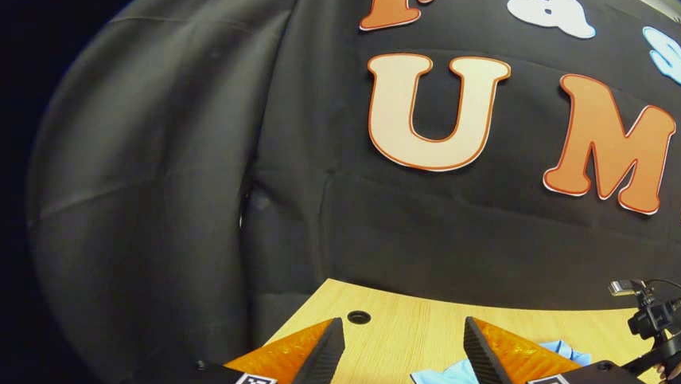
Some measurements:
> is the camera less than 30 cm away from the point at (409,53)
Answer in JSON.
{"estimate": false}
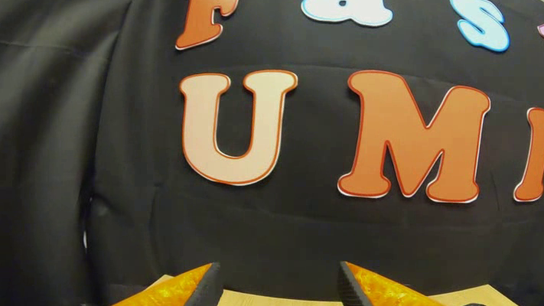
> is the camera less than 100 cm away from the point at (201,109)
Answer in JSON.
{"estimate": true}
